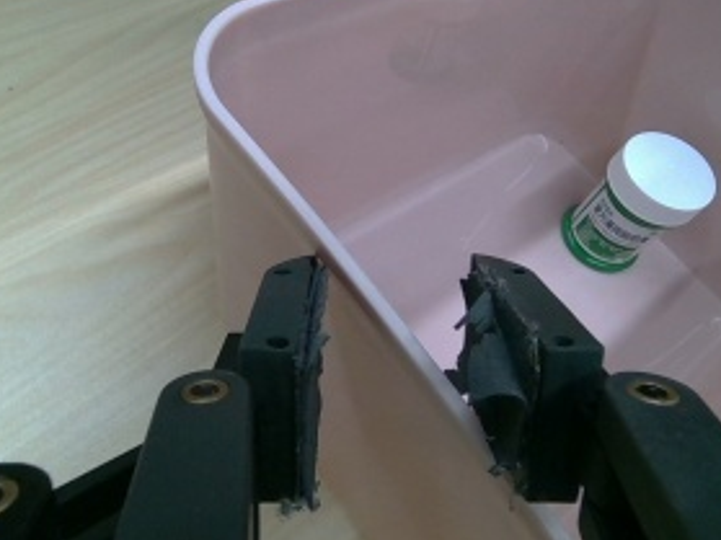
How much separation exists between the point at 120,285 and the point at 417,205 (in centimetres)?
13.6

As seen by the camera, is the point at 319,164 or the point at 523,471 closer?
the point at 523,471

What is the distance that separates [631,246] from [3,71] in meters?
0.30

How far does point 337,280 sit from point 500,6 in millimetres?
147

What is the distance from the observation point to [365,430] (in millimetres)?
124

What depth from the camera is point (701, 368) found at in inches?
9.96

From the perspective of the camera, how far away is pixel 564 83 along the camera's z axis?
0.27 metres

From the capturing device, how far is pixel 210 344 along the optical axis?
214 millimetres

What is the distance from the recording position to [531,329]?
0.08 m

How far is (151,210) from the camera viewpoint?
23.8cm

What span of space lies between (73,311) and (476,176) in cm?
19.3

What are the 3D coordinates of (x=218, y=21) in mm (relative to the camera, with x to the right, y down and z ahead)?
(-30, -53, 119)

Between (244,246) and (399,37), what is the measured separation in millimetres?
84

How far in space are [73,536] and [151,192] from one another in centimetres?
20.0

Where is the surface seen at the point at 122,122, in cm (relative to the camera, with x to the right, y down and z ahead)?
(-11.1, -6.9, 25.8)

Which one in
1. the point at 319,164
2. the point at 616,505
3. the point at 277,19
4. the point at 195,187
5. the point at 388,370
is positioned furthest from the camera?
the point at 195,187

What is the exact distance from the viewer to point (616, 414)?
67 mm

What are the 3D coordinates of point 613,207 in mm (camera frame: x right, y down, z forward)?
(106, -26, 237)

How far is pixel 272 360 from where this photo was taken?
7.3 cm

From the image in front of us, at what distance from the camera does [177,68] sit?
11.11 inches

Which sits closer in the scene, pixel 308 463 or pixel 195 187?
pixel 308 463

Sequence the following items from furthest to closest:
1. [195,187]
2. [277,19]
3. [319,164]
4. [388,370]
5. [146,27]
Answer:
[146,27] > [195,187] > [319,164] > [277,19] > [388,370]
